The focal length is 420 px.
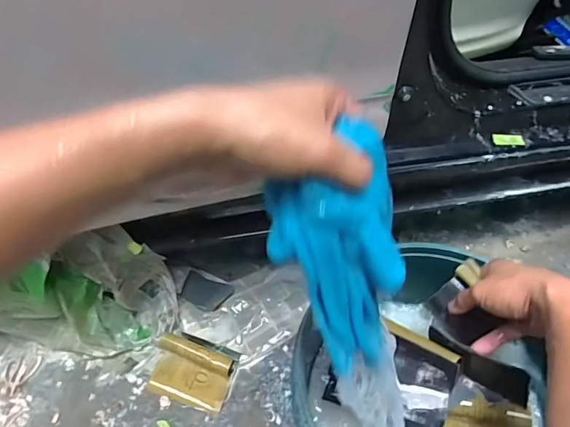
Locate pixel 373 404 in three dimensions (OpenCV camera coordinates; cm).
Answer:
(8.9, 19.2, 42.6)

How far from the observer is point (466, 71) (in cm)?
68.5

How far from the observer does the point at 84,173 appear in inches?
8.51

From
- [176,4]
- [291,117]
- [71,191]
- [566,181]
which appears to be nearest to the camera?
[71,191]

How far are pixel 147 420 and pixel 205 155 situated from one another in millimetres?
616

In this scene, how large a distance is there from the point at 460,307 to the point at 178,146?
37.8cm

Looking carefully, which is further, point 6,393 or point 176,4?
point 6,393

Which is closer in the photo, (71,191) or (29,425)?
(71,191)

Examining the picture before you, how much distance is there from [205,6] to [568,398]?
504 mm

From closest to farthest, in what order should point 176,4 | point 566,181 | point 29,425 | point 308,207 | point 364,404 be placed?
point 308,207 < point 364,404 < point 176,4 < point 29,425 < point 566,181

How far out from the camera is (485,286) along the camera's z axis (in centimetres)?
43.1

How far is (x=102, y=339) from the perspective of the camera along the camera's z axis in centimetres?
77.4

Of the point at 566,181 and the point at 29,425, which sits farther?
the point at 566,181

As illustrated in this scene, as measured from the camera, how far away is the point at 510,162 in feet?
2.405

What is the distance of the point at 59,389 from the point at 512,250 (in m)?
0.924

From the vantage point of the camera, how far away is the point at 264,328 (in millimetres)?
804

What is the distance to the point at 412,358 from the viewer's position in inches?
20.38

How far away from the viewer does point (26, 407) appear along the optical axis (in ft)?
2.343

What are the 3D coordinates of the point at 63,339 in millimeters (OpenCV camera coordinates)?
(-404, 231, 773)

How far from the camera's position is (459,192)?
2.605 ft

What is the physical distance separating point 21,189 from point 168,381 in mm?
621

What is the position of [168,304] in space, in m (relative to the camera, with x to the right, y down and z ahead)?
(-0.222, 0.173, 0.810)

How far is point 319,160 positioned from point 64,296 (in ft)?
2.052
